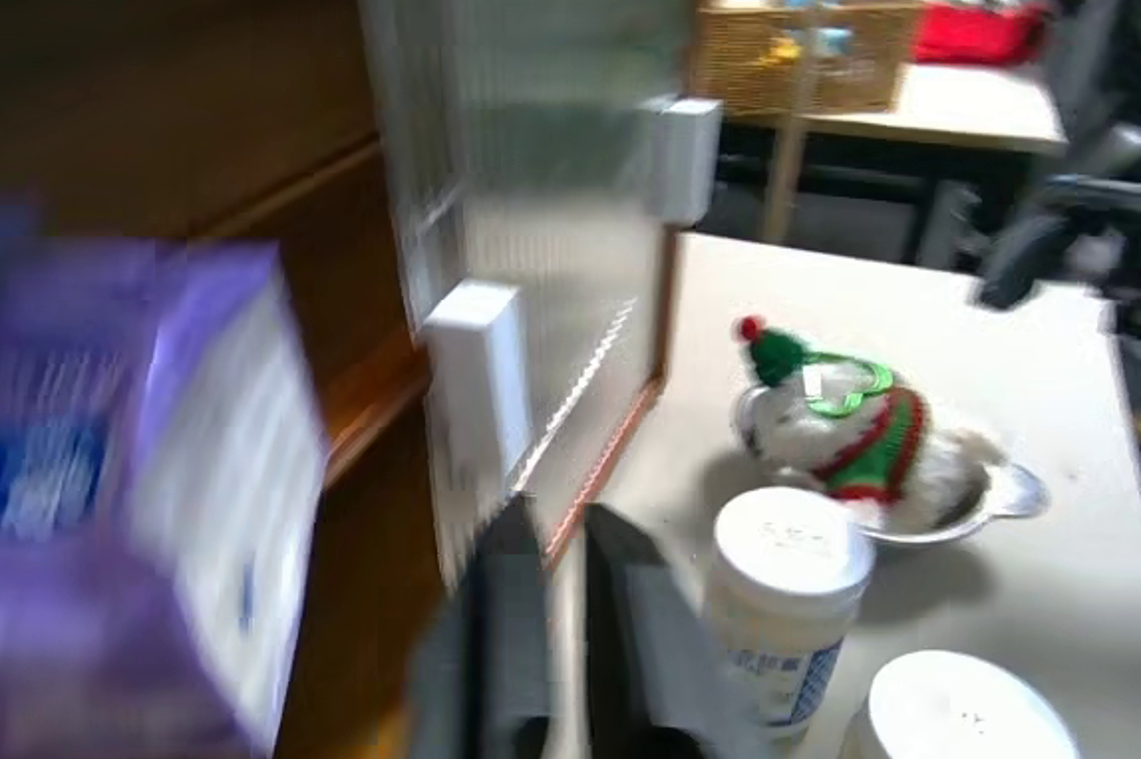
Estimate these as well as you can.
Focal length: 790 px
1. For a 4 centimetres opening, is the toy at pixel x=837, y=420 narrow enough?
no
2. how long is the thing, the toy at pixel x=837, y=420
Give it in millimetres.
approximately 131 millimetres
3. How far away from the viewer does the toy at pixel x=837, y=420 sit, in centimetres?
approximately 40.9 centimetres
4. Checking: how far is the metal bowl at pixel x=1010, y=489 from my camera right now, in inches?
approximately 17.2 inches
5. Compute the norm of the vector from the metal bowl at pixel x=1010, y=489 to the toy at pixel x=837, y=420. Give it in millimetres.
approximately 120 millimetres
